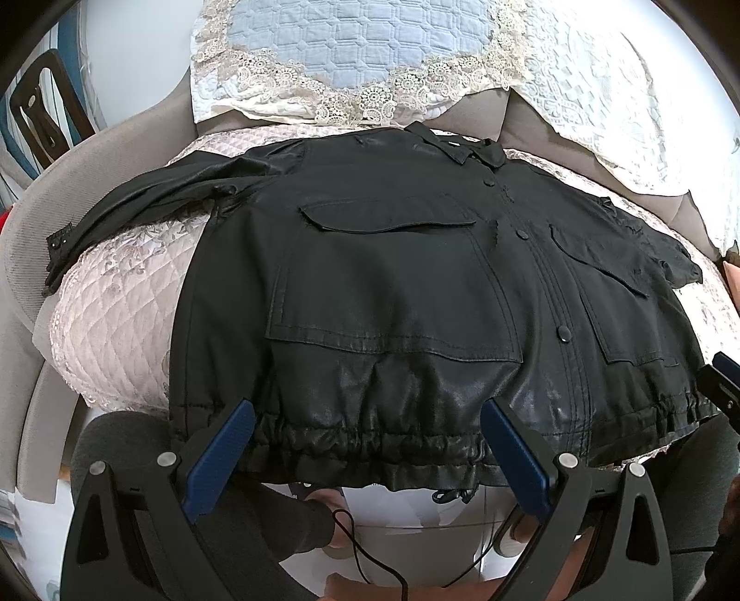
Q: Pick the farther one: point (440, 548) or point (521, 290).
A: point (440, 548)
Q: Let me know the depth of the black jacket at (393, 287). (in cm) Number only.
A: 19.0
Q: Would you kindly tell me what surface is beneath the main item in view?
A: A sofa with a quilted cover
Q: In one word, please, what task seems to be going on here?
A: Folding
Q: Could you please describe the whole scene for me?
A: A black button-up jacket with large flap pockets is spread out on a sofa that has a pale quilted cover, with lace-trimmed fabric draped over the backrest. Gripper jaws with blue pads are visible at the bottom of the view. Below the seat, a tiled floor, dark cables and parts of a person's legs and feet can be seen.
